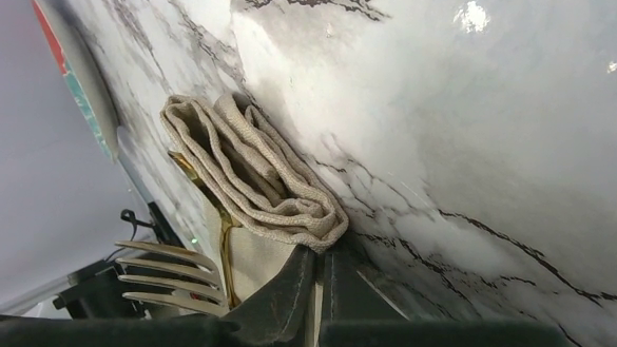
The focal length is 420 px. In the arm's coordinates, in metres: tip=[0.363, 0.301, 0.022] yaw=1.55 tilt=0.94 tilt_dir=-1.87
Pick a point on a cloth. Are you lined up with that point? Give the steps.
Cloth: at (239, 156)
Spot straight below the gripper: (336, 240)
Error right in the picture ≈ -0.039 m
Error up in the picture ≈ 0.024 m
Picture right, in the arm's axes = (cos(yaw), sin(yaw)) = (cos(1.55), sin(1.55)) = (0.021, 1.000)
Picture up, in the arm's axes = (-sin(yaw), cos(yaw)) = (-1.000, 0.021)
Move = error right × picture right + error up × picture up = -0.039 × (0.021, 1.000) + 0.024 × (-1.000, 0.021) = (-0.025, -0.038) m
Target = tip + move = (0.363, 0.301) + (-0.025, -0.038) = (0.338, 0.263) m
Distance to move = √((-0.025)² + (-0.038)²) = 0.045 m
Lined up (within 0.02 m)? 0.045 ≥ 0.02, so no
